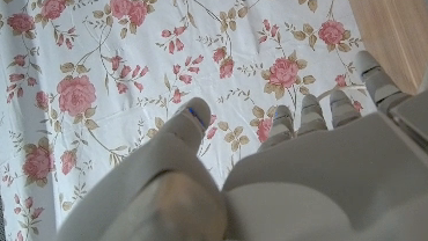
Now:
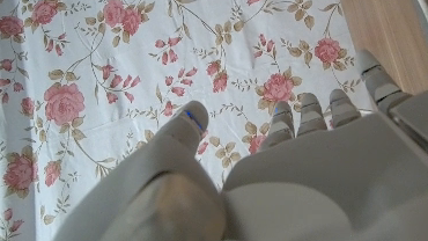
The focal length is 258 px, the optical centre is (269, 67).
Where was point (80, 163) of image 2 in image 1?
[94, 152]
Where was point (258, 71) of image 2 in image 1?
[263, 55]
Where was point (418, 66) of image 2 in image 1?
[420, 36]
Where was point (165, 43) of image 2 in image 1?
[172, 32]
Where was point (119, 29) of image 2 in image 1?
[126, 21]
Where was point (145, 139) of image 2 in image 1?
[155, 127]
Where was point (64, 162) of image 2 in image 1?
[79, 151]
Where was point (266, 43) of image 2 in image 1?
[270, 28]
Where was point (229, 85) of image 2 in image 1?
[235, 70]
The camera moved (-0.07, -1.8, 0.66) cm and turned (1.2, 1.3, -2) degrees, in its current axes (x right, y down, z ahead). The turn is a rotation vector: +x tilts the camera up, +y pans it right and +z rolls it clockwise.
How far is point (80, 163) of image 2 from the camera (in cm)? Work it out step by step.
Same point in image 1: (94, 152)
Lens distortion: small, but non-square pixels can throw off triangulation
Depth ≈ 51.6 cm
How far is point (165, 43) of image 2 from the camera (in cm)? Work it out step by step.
Same point in image 1: (172, 32)
Lens distortion: small
With the camera's turn undone = (172, 32) rotated by (-1.2, -1.3, 2) degrees = (167, 34)
Disparity in y = 34 − 43 = -9 px, too small to triangulate
Depth ≈ 54.4 cm
